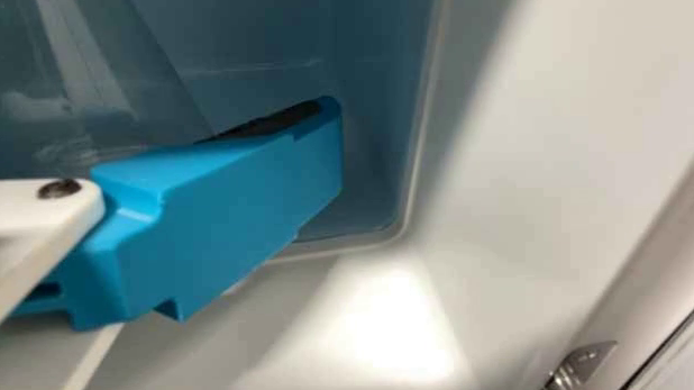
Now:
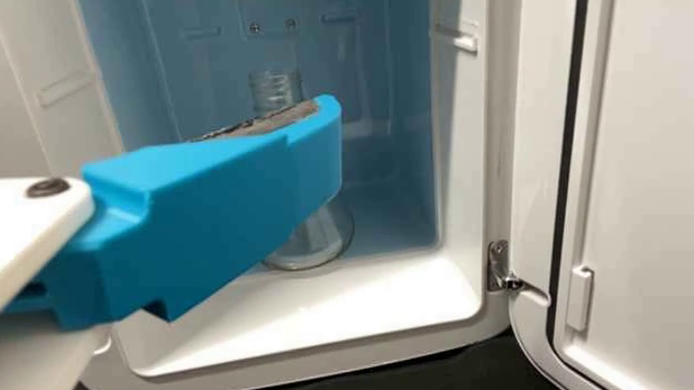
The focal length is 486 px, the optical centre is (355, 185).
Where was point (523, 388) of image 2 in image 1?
out of view
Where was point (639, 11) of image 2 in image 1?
out of view
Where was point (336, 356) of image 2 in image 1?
out of view
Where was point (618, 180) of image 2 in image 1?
out of view
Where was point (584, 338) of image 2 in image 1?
out of view
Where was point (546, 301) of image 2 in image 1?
out of view
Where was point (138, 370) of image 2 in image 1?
out of view
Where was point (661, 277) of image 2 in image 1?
out of view
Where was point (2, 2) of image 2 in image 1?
out of view
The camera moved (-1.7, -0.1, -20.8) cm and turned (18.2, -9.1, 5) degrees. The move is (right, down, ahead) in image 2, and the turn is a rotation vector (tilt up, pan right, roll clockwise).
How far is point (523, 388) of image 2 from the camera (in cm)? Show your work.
Match in image 1: out of view, so can't triangulate
Depth: about 28.9 cm
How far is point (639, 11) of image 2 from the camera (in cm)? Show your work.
Match in image 1: out of view, so can't triangulate
Depth: about 17.3 cm
